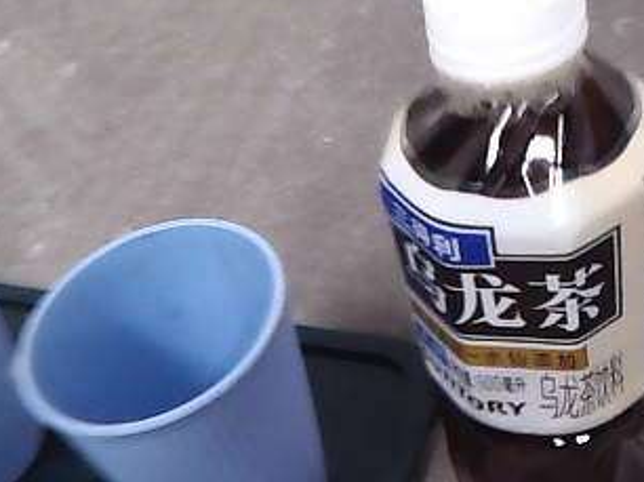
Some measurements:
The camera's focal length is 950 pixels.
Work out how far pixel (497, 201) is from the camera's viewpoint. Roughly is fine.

18 centimetres

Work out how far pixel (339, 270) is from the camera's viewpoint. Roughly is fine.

42 centimetres

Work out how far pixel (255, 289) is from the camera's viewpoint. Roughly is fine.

31 centimetres

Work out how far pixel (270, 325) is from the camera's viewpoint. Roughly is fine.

26 centimetres

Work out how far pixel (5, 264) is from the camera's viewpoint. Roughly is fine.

48 centimetres

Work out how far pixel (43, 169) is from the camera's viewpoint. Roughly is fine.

53 centimetres

